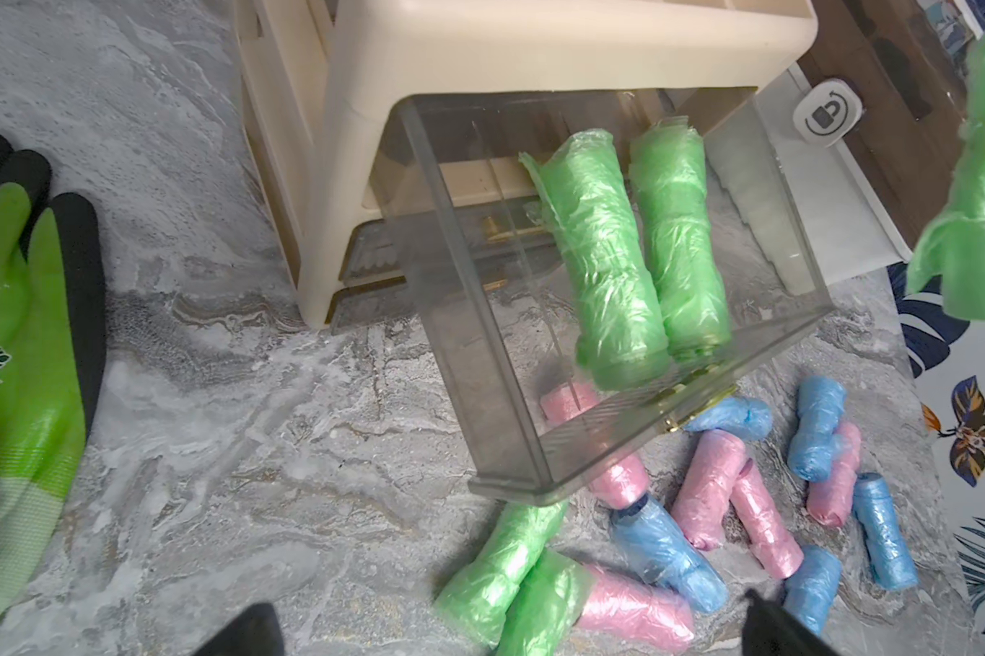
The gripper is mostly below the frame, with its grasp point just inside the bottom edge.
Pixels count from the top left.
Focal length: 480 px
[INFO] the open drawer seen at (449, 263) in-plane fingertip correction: Left: 0.021 meters, up: 0.044 meters
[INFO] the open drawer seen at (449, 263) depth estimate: 0.154 meters
